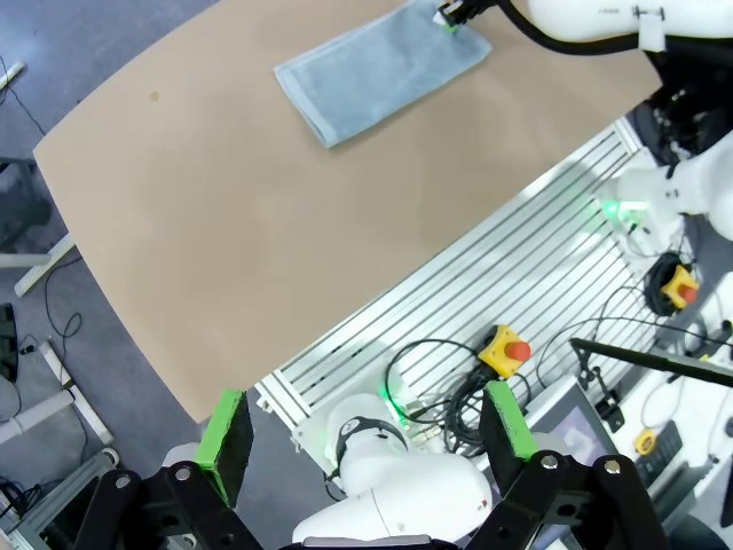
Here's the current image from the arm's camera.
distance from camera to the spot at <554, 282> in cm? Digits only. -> 83.4
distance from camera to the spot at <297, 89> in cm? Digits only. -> 62.4
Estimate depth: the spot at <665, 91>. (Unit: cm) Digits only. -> 155.9
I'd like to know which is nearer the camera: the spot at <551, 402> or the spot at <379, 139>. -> spot at <379, 139>
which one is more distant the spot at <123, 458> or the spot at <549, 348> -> spot at <123, 458>
